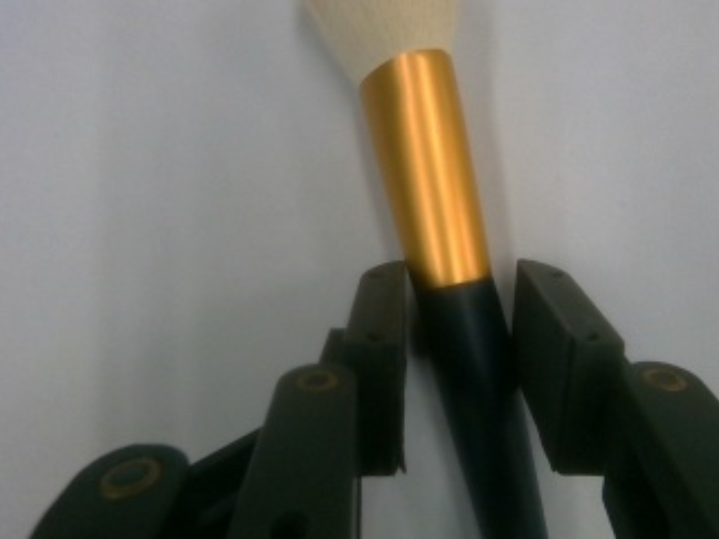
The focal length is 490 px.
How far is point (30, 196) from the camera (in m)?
0.117
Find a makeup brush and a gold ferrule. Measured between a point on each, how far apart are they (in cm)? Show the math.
Makeup brush: pixel (387, 37), depth ≈ 8.5 cm
Gold ferrule: pixel (410, 90), depth ≈ 8.4 cm
Gap in the image plane ≈ 1.0 cm
Depth gap = 8.5 − 8.4 = 0.1 cm
Distance = √(gap in the image plane² + depth gap²) = √(1.0² + 0.1²) = 1.0 cm
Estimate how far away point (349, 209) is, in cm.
11.7
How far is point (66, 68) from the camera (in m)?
0.119
